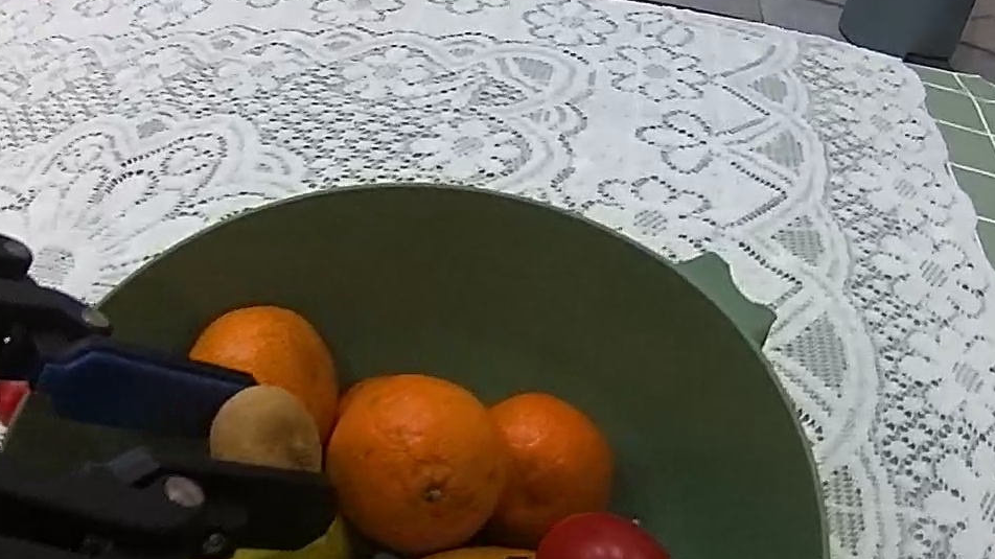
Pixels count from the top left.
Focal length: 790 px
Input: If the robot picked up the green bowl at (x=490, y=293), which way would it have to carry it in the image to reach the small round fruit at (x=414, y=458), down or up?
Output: down
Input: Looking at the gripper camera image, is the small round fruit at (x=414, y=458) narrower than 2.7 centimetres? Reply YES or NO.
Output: NO
